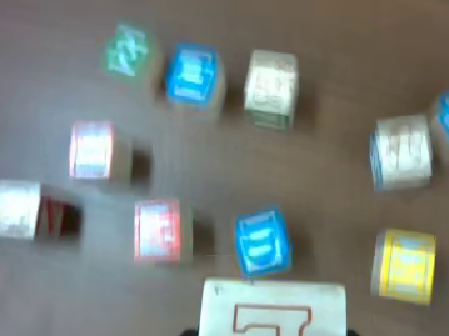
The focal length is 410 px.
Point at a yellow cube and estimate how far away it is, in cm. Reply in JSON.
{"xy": [407, 249], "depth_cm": 23.5}
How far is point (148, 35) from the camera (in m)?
0.275
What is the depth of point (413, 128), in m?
0.245
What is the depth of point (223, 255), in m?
0.274
